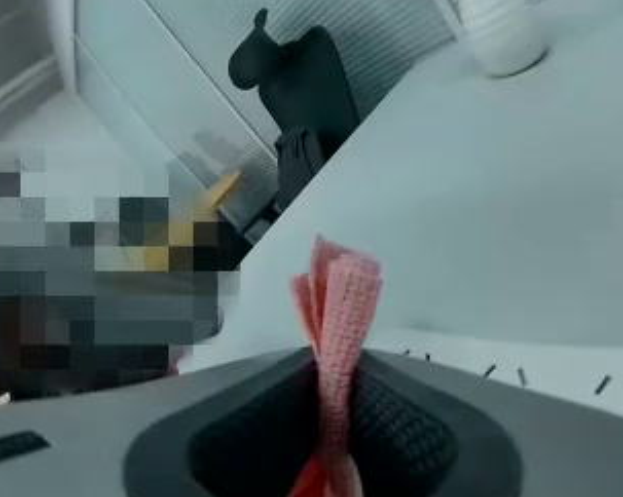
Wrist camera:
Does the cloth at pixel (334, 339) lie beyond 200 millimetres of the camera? nope
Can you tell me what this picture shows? A gripper holds a bunched pink cloth above a pale tabletop, with a black office chair and a pixelated area in the background.
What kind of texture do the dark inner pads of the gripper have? A bumpy, grid-like texture
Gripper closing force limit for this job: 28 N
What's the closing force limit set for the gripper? 28 N
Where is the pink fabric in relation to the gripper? The pink fabric is held between the gripper's two dark fingers.
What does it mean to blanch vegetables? Boil them briefly, then chill in ice water
